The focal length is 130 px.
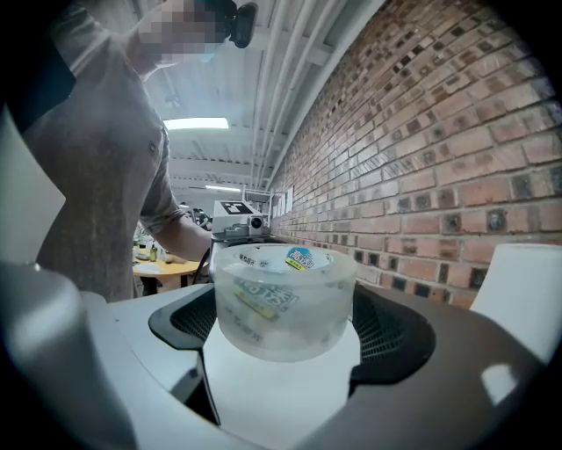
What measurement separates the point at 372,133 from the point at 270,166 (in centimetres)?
313.0

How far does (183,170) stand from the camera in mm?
3101

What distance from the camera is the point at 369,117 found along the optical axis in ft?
1.362

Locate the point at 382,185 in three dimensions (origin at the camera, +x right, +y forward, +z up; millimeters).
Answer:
(345, 387, 130)

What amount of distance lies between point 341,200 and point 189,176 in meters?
4.989

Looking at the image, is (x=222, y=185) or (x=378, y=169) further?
(x=222, y=185)

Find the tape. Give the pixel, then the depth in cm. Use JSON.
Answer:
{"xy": [285, 299], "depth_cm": 4.9}

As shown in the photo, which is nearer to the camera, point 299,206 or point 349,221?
point 349,221

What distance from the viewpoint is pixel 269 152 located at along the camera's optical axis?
2.264 meters

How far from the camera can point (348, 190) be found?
569mm

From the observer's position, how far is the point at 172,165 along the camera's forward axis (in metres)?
2.970

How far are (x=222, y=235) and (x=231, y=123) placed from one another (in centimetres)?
265.3

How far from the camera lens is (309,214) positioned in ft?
3.167

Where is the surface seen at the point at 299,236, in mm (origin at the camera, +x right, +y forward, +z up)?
(143, 1103, -123)

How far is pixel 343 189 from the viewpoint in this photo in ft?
1.969

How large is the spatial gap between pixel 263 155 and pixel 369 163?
2344 mm

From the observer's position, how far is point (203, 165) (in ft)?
10.597

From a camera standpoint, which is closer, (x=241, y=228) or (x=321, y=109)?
(x=241, y=228)
